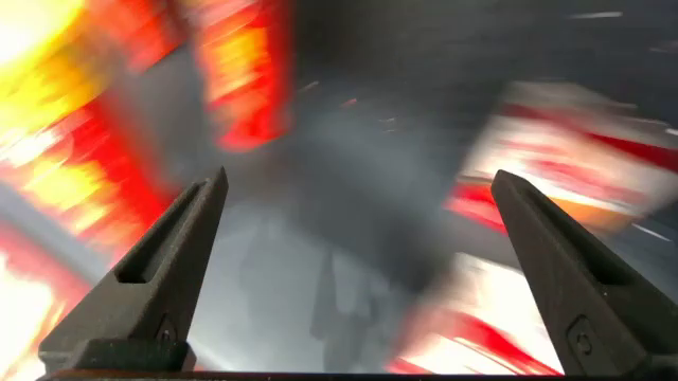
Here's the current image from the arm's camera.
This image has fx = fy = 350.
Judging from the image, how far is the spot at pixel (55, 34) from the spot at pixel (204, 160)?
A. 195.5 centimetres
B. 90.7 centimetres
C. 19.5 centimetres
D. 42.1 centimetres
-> C.
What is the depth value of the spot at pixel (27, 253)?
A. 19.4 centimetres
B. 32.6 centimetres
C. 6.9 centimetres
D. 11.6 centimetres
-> B.
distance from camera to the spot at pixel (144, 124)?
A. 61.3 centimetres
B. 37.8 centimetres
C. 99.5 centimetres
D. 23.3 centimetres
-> B.
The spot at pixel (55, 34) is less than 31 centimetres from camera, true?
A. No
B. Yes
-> B.
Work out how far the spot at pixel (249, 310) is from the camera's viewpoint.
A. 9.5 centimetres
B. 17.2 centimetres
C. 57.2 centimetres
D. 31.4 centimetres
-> D.
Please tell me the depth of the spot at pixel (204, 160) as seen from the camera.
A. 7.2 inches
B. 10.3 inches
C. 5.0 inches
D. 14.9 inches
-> D.
